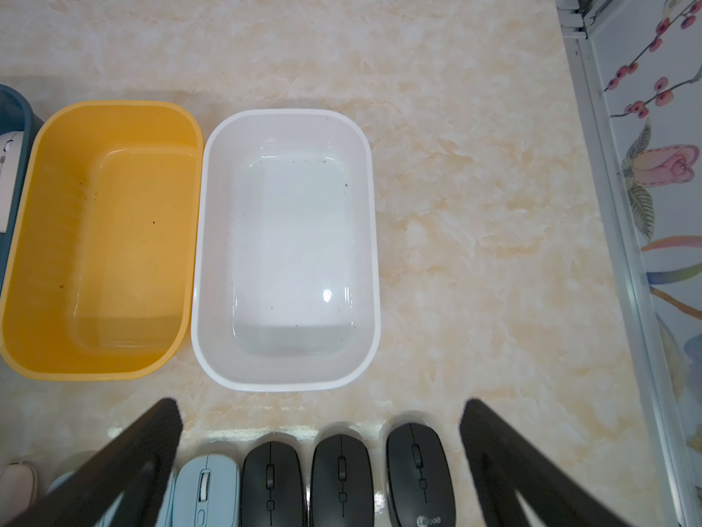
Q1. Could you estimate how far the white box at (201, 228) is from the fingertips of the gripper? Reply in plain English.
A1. Something like 21.7 cm.

